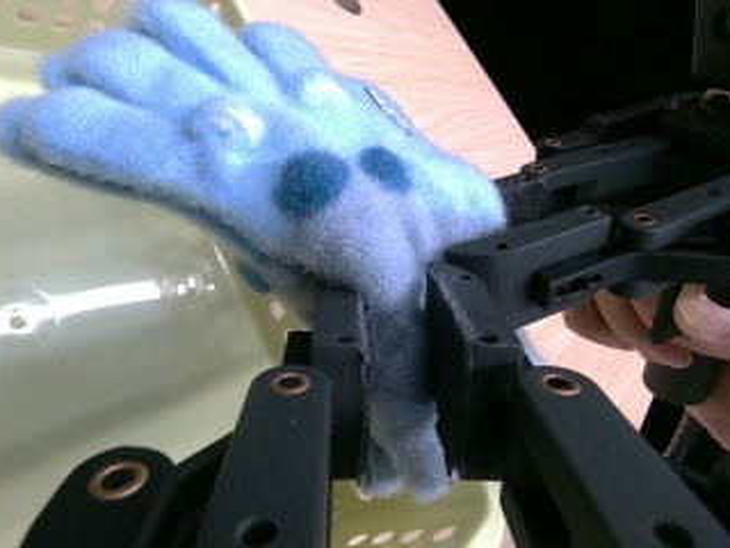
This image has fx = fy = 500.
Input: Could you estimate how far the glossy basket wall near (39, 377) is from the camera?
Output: 18.0 centimeters
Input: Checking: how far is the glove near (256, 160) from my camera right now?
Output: 8.8 centimeters
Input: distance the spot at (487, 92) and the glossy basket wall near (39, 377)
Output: 60.3 centimeters
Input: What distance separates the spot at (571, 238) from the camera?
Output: 10.6 centimeters
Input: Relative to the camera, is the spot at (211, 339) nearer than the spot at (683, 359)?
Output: No
